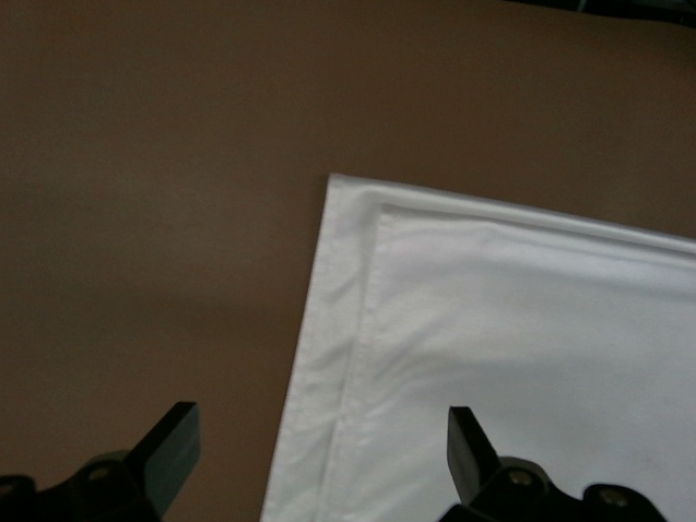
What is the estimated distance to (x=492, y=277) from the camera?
321 mm

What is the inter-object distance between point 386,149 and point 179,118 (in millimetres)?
164

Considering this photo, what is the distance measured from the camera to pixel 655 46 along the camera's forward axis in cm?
31.6

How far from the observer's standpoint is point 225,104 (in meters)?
0.332

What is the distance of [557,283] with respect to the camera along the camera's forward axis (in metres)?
0.320

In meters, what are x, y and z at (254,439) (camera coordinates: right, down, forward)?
(-0.075, 0.143, 0.336)

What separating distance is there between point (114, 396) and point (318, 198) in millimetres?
230

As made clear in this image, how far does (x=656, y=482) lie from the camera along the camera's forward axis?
32.3 centimetres

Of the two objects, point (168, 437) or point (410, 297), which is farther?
point (410, 297)

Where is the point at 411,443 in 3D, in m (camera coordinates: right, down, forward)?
(0.050, 0.144, 0.329)

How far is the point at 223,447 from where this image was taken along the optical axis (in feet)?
1.106

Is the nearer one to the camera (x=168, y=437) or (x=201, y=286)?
(x=168, y=437)

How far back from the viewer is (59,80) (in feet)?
1.104

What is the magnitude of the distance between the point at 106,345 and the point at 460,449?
0.310 metres

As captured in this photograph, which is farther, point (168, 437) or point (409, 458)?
point (409, 458)

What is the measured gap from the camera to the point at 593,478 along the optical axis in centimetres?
32.5

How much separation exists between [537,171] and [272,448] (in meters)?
0.299

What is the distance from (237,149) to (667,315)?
354mm

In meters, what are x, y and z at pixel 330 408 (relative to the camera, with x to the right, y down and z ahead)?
(-0.014, 0.117, 0.331)

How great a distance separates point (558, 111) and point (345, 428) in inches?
11.58

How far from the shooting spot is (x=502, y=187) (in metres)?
0.323
